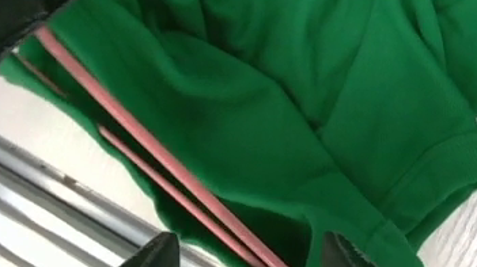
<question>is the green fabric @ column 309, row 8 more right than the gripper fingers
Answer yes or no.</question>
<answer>yes</answer>
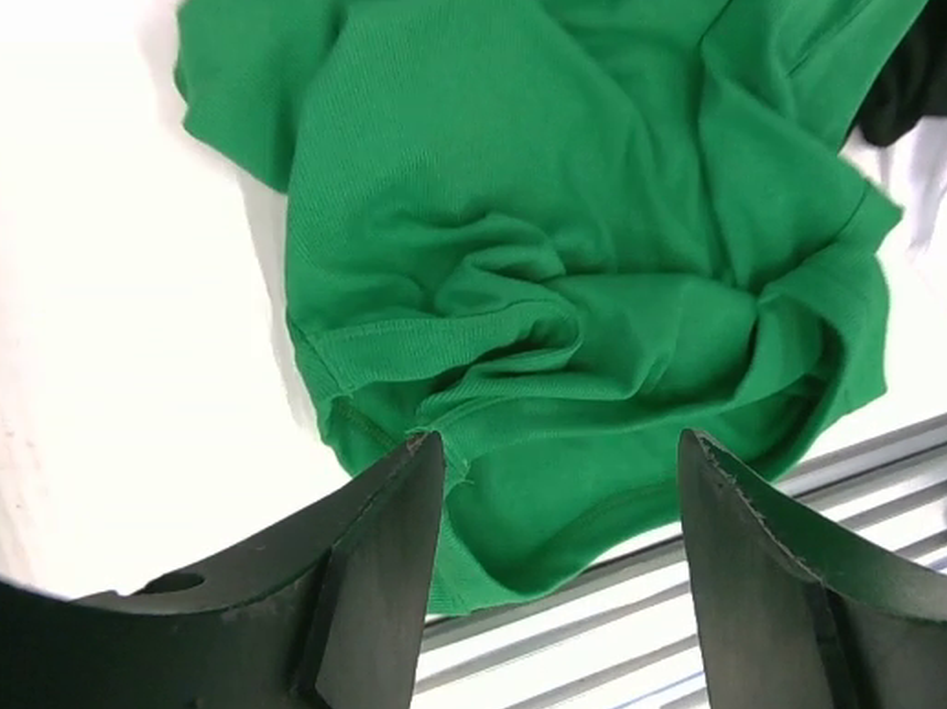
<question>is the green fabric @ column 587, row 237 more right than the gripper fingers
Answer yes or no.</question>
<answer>yes</answer>
